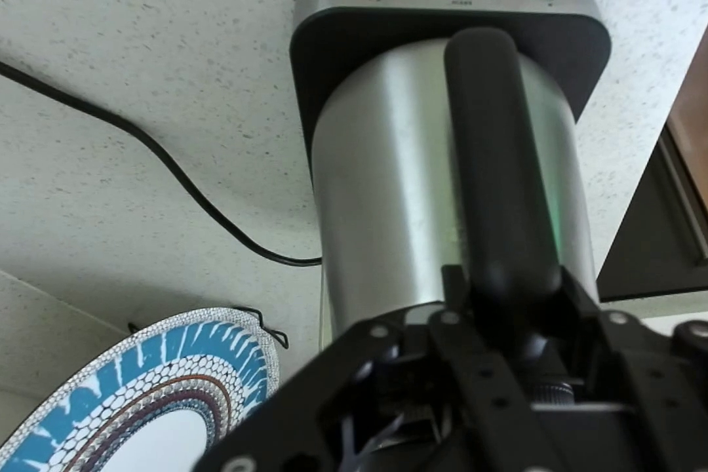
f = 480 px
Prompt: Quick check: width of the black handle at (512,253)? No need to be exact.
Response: approximately 29 millimeters

